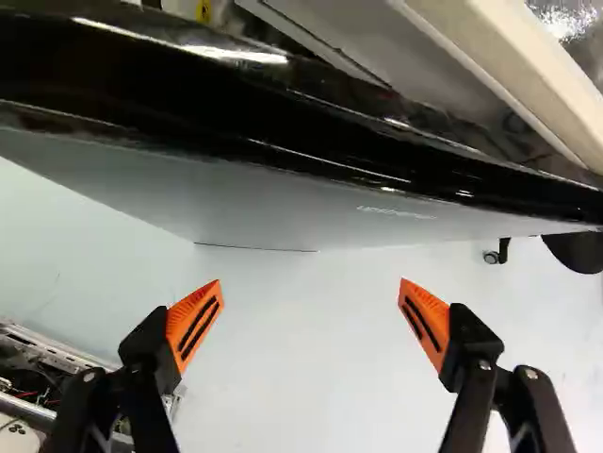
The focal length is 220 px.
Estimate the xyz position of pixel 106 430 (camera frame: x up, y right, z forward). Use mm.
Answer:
(-88, -93, 98)

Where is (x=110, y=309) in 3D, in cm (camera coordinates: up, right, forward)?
(-22.1, -61.7, 68.2)

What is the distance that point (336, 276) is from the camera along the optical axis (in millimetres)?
970

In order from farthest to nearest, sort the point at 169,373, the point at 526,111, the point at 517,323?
the point at 517,323
the point at 526,111
the point at 169,373

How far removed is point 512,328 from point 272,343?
146.2cm

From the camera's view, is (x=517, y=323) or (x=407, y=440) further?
(x=517, y=323)

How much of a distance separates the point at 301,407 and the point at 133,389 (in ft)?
3.19

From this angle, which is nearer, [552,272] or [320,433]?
[320,433]

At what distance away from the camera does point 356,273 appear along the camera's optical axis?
1.01 m

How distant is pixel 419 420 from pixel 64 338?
1.43 metres

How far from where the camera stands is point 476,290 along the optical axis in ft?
4.14

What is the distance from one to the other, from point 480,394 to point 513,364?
1.82 m

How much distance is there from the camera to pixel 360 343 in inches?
38.52

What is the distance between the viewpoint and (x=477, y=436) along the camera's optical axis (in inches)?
3.08

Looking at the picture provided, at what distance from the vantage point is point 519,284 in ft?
4.62

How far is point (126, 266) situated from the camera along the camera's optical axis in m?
0.71

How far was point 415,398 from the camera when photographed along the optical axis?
3.454ft
